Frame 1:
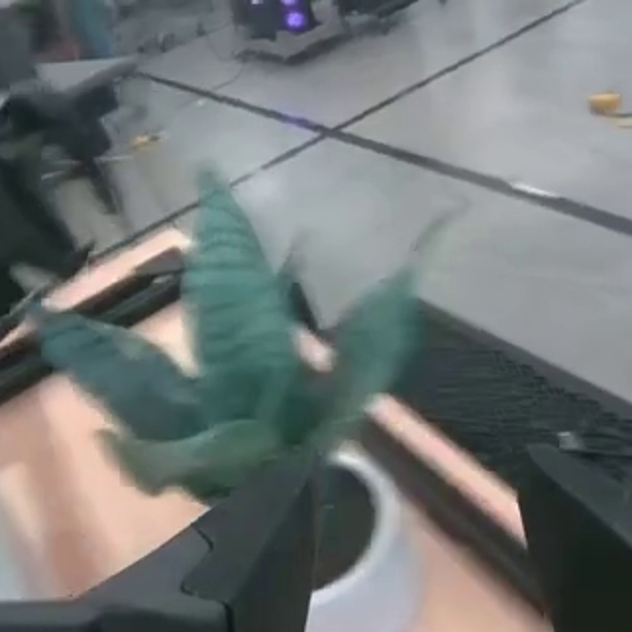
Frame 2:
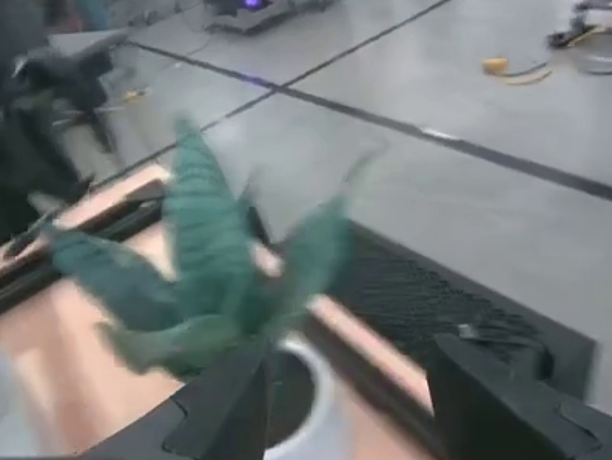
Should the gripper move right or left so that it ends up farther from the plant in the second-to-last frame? Right
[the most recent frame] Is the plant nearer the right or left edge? Left
